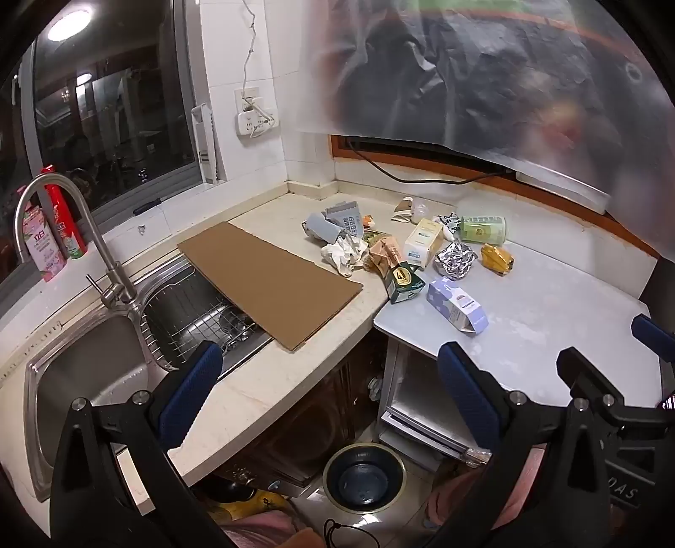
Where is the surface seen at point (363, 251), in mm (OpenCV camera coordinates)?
(61, -27, 530)

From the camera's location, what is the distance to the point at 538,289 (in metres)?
0.411

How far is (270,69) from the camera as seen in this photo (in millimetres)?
714

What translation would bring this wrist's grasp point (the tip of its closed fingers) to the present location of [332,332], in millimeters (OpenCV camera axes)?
(-1, 69, 264)

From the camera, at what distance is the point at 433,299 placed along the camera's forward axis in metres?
0.415

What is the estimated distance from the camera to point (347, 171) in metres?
0.833

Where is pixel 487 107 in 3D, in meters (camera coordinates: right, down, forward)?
(0.326, -0.334, 0.406)

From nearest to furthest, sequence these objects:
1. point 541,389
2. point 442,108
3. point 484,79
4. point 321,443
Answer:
point 541,389, point 484,79, point 442,108, point 321,443

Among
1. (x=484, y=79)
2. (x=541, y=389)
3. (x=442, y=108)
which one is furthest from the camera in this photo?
(x=442, y=108)

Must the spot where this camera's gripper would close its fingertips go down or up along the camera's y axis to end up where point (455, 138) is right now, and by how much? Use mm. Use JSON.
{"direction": "up", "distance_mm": 319}

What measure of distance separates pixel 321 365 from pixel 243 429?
0.144m

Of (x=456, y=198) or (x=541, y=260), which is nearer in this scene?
(x=541, y=260)

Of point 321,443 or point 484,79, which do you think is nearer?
point 484,79

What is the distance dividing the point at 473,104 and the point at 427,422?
28.87 inches

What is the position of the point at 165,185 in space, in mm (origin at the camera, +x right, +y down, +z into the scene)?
(-571, -271, 726)

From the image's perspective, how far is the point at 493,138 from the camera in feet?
1.422

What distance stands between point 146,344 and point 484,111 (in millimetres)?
861

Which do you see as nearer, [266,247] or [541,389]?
[541,389]

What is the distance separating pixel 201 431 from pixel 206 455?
38 millimetres

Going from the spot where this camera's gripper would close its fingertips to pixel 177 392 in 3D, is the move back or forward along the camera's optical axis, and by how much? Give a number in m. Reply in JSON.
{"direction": "back", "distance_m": 0.058}

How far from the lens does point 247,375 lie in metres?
0.340

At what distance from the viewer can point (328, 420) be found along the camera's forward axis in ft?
1.815

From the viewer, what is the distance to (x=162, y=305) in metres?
0.562

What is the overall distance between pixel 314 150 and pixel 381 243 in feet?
1.653

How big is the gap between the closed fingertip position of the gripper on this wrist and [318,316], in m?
0.292

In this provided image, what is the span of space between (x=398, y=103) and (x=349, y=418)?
33.36 inches

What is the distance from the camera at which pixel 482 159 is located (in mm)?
470
